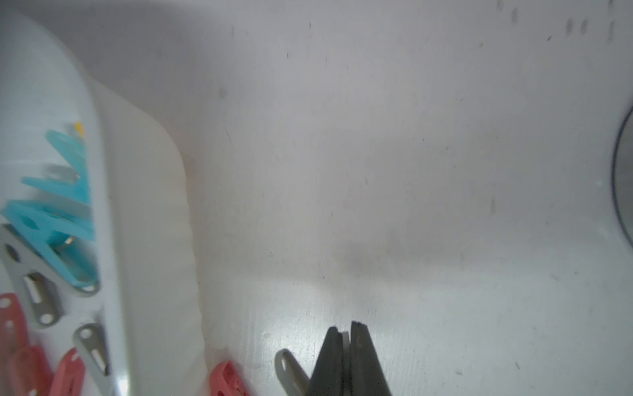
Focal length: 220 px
Check whether the distance from the camera to the grey clothespin at [288, 367] exceeds 200 millimetres. Yes or no? -> no
The spot at [371, 361] — depth? -> 69 millimetres, roughly.
Work out how far the spot at [463, 329] is from the camera's viewpoint. -> It's 149 millimetres away.
Report the depth value at the spot at [419, 253]. -> About 146 millimetres from the camera.
How far does the camera sit from the spot at [514, 99]? -> Maybe 148 millimetres.
Depth to the spot at [337, 118], please. -> It's 140 millimetres away.
